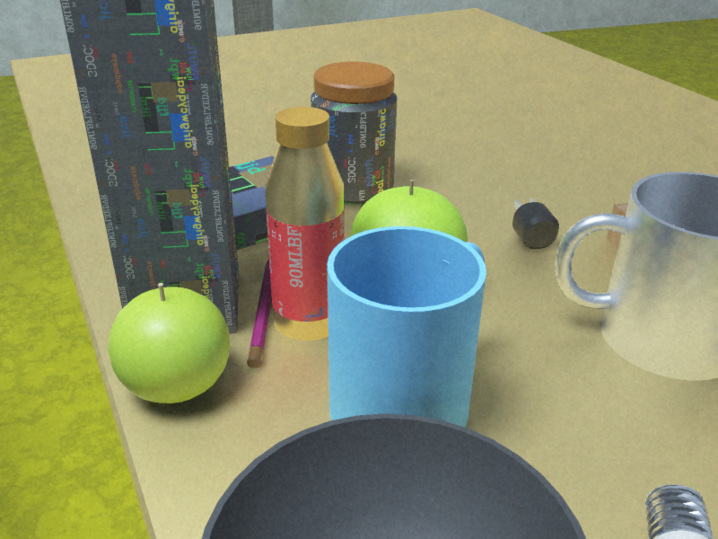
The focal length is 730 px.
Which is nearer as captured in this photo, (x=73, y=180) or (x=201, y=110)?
(x=201, y=110)

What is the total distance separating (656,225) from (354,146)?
0.26m

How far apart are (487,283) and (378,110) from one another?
16.5cm

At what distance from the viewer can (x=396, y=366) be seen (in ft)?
1.13

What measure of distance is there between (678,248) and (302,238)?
20.7 cm

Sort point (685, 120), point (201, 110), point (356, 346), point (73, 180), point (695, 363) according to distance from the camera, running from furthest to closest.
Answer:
point (685, 120) → point (73, 180) → point (695, 363) → point (201, 110) → point (356, 346)

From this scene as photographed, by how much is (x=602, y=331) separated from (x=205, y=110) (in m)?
0.28

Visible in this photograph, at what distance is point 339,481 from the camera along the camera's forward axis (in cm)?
33.3

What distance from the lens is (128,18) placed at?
0.35 meters

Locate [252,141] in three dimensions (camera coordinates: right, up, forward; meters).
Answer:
(-0.107, 0.128, 0.729)

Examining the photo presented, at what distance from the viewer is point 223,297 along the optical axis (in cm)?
44.8

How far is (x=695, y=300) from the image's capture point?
40.3 cm

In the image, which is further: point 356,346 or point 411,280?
point 411,280

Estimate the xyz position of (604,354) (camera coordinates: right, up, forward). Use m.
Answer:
(0.153, -0.053, 0.452)

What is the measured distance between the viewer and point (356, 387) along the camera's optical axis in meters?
0.36

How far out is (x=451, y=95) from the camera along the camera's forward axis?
2.790 ft

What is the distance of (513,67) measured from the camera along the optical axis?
3.096 feet
